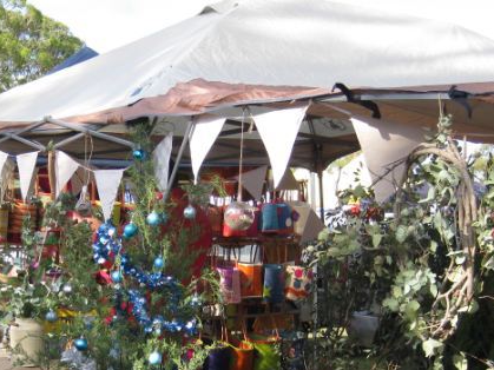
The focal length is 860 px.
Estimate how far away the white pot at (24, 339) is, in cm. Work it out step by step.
Edge pixels: (28, 318), (28, 359)
Actual size ~ 21.9 cm
Size in pixels = 359 - 318 = 41 px
Distance = focal length * actual size / size in pixels = 860 * 21.9 / 41 = 459.4 cm
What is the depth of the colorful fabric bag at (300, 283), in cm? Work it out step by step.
Edge pixels: (298, 265), (298, 301)
Actual size ~ 31.0 cm
Size in pixels = 301 - 265 = 36 px
Distance = focal length * actual size / size in pixels = 860 * 31.0 / 36 = 740.6 cm
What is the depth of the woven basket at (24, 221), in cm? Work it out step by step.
Edge pixels: (21, 201), (21, 243)
Actual size ~ 31.6 cm
Size in pixels = 243 - 201 = 42 px
Distance = focal length * actual size / size in pixels = 860 * 31.6 / 42 = 647.0 cm
